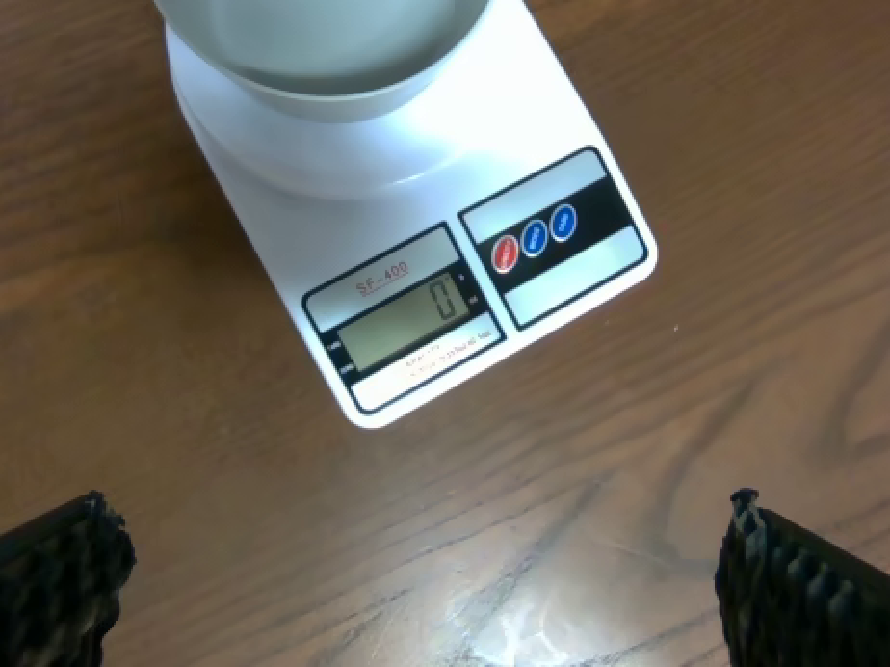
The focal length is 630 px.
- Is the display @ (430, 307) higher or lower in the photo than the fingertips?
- higher
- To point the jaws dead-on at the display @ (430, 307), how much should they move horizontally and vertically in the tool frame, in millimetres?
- right: 1 millimetre / down: 36 millimetres
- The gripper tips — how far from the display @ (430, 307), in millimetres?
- 167 millimetres
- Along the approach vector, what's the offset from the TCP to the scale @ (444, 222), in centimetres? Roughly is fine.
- 18 centimetres
